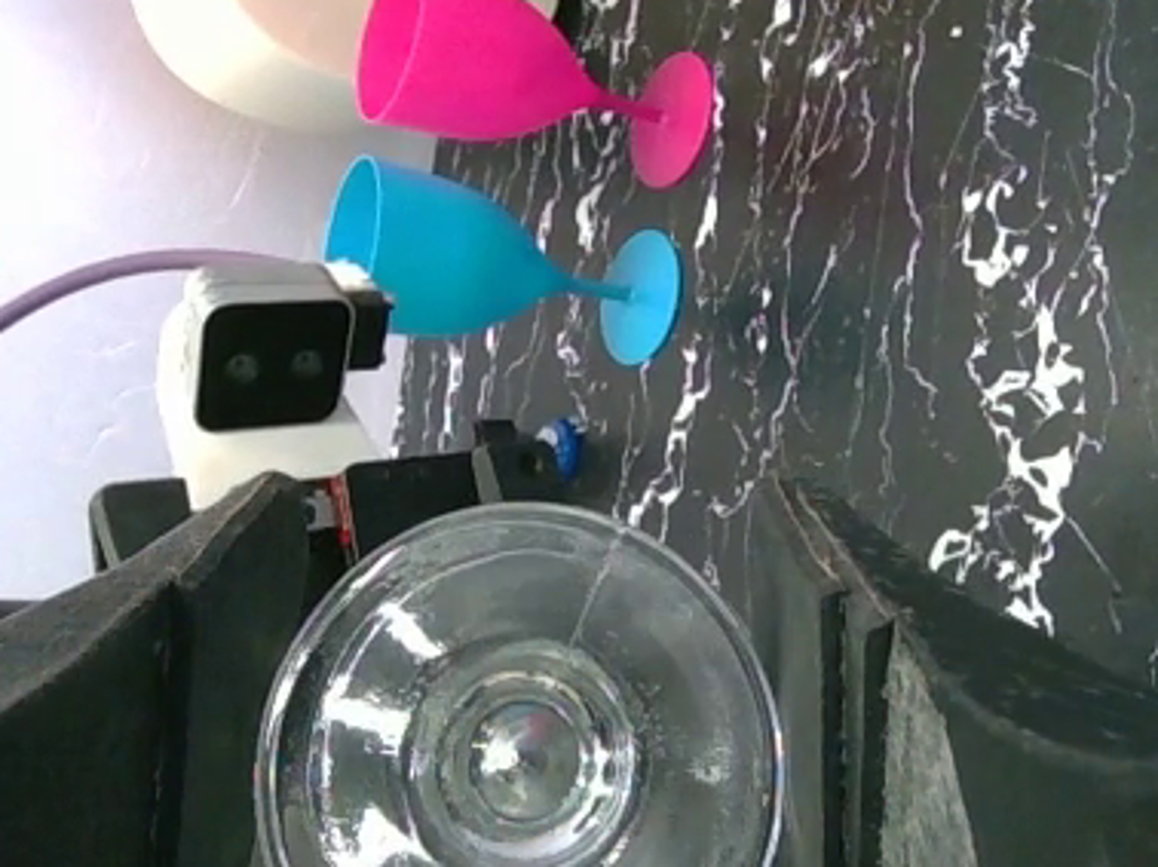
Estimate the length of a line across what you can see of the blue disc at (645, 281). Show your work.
Physical size ≈ 7.3 cm
Opposite edges: (631, 362), (655, 230)
Size in the image = √((655 - 631)² + (362 - 230)²) = 134 px
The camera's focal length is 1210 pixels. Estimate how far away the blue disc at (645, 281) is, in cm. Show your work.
Distance = focal length × physical size / size in the image = 1210 × 7.3 / 134 = 65.9 cm
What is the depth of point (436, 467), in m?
0.338
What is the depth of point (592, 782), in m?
0.126
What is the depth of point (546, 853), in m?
0.124
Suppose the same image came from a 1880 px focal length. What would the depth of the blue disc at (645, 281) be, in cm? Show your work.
Distance = focal length × physical size / size in the image = 1880 × 7.3 / 134 = 102.4 cm
